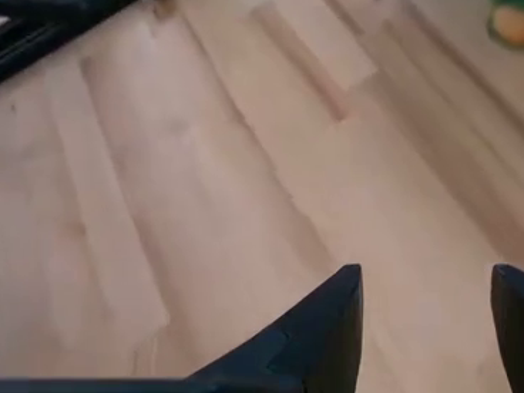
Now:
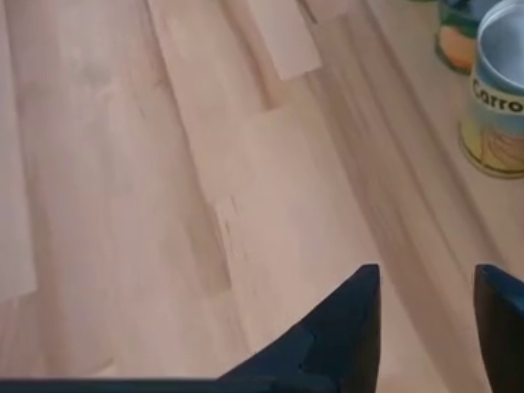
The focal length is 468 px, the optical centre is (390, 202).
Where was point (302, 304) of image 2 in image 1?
[415, 288]
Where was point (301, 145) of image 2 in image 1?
[377, 146]
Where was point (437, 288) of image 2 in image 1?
out of view
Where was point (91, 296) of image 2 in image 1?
[219, 320]
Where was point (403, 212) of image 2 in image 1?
[490, 185]
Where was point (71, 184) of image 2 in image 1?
[178, 224]
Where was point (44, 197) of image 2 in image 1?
[157, 240]
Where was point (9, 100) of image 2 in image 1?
[107, 164]
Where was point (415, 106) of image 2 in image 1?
[476, 86]
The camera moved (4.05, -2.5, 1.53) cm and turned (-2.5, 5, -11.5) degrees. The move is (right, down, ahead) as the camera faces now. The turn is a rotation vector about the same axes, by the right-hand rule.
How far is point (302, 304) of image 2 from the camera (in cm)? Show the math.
In image 1: (415, 288)
Lens distortion: small
With the camera's turn undone = (415, 288) rotated by (2.5, -5, 11.5) degrees = (359, 266)
Parallax in x = 359 - 302 = 57 px
Pixels from centre = 359 - 390 = -31 px
Depth = (focal length * move right - pixels from centre * move ahead) / parallax = (468 * 4.05 - (-31) * 1.53) / 57 = (1895.4 - (-47.43)) / 57 = 1942.83 / 57 = 34.1 cm
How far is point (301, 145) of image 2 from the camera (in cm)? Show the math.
In image 1: (377, 146)
Lens distortion: small
With the camera's turn undone = (377, 146) rotated by (2.5, -5, 11.5) degrees = (350, 119)
Parallax in x = 350 - 301 = 49 px
Pixels from centre = 350 - 390 = -40 px
Depth = (focal length * move right - pixels from centre * move ahead) / parallax = (468 * 4.05 - (-40) * 1.53) / 49 = (1895.4 - (-61.2)) / 49 = 1956.6 / 49 = 39.9 cm
